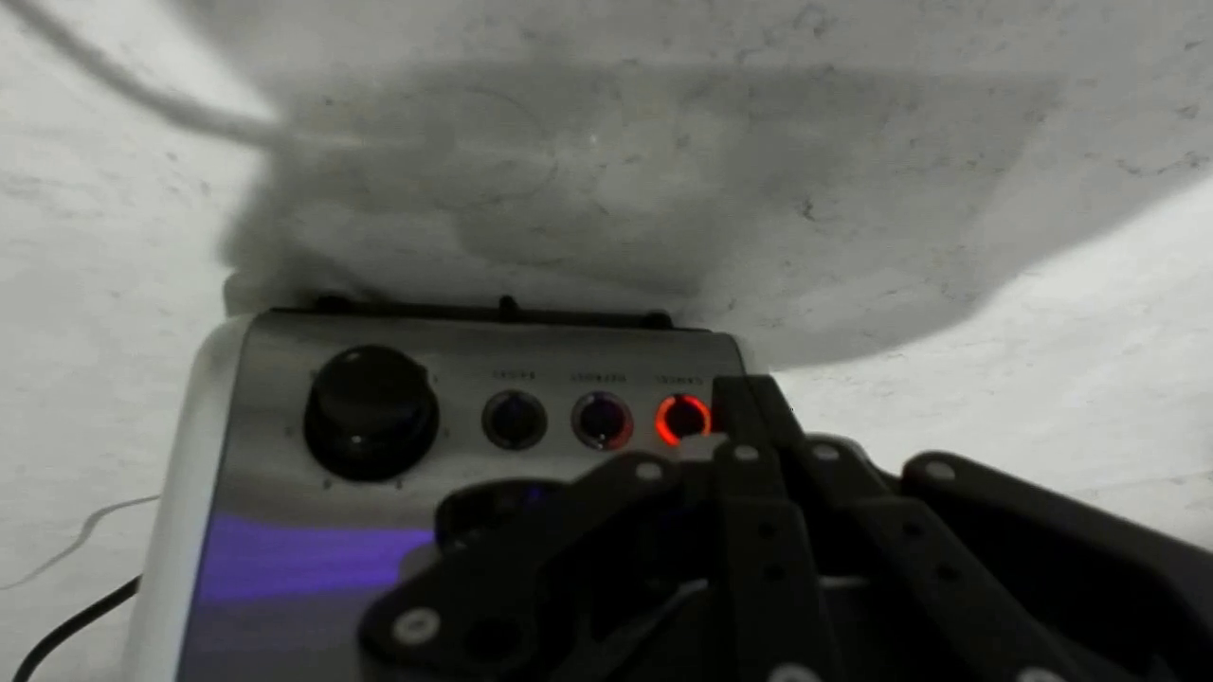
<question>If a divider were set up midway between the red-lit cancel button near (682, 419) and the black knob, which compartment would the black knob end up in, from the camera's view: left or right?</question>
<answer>left</answer>
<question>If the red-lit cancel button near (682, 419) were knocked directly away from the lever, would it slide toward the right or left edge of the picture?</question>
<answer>right</answer>
